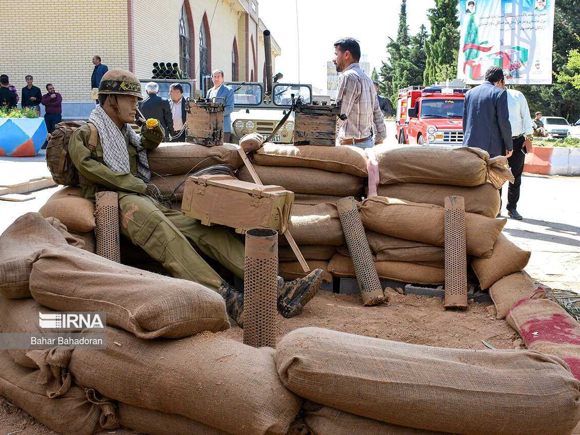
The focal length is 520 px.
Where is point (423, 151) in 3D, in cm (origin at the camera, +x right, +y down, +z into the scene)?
(116, -57, 448)

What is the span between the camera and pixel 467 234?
13.6ft

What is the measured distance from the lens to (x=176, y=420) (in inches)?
83.1

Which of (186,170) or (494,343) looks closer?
(494,343)

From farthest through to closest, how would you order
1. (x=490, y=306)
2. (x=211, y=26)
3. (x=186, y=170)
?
1. (x=211, y=26)
2. (x=186, y=170)
3. (x=490, y=306)

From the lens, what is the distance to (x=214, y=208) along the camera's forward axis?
12.9ft

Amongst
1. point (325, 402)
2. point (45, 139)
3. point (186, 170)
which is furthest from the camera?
point (45, 139)

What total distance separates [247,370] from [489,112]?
511cm

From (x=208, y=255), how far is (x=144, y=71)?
14.3m

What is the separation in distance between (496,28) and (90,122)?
1507 centimetres

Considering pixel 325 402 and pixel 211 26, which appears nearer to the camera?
pixel 325 402

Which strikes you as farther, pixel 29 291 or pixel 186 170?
pixel 186 170

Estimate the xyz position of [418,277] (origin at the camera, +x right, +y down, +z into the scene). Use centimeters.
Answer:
(107, 50, 430)

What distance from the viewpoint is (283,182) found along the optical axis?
15.2 ft

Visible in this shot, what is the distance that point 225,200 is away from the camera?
12.7 ft

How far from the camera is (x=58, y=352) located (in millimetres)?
2212

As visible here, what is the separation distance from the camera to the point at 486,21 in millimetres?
15877

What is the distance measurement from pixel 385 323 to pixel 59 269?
7.16ft

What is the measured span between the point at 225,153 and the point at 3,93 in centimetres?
1194

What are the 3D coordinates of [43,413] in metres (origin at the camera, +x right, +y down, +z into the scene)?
(-1.07, 0.85, 2.28)

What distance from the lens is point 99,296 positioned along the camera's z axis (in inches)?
90.2

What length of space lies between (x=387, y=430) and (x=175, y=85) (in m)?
8.08

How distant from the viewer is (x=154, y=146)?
4.54m
